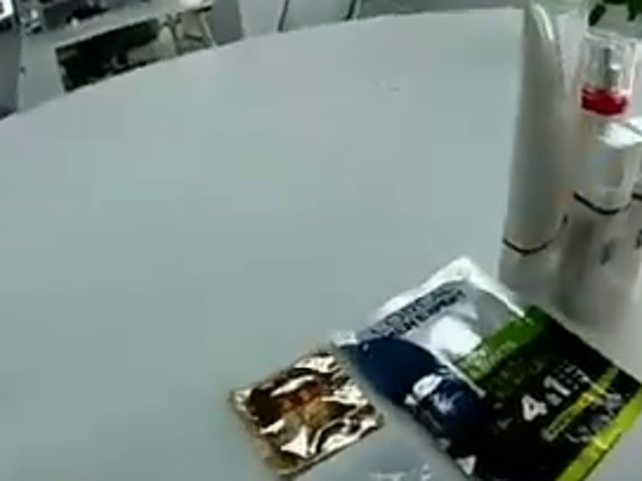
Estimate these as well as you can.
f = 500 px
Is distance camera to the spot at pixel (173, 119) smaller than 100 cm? yes
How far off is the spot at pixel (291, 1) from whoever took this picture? ~116.7 cm
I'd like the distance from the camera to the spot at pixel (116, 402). ~26.8 cm
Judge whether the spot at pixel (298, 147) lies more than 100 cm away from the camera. no
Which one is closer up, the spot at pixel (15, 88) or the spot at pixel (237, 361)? the spot at pixel (237, 361)
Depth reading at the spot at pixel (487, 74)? ~74.0 cm
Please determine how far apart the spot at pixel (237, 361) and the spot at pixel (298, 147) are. ~30.2 cm
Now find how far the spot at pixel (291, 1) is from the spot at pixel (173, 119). ~67.8 cm
